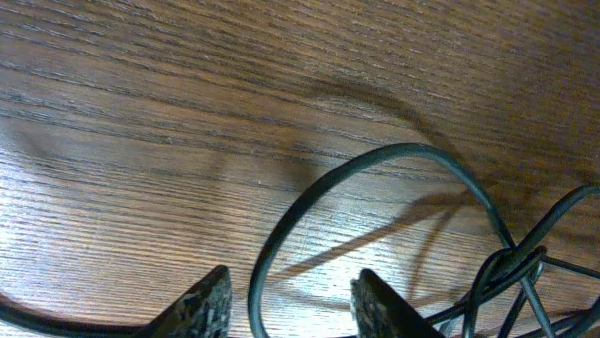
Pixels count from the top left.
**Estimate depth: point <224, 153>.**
Around 3.8 in

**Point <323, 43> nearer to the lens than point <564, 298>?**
Yep

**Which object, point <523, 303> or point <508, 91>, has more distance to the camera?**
Point <523, 303>

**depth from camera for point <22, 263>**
Around 3.8 in

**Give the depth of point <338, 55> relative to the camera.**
Around 3.6 in

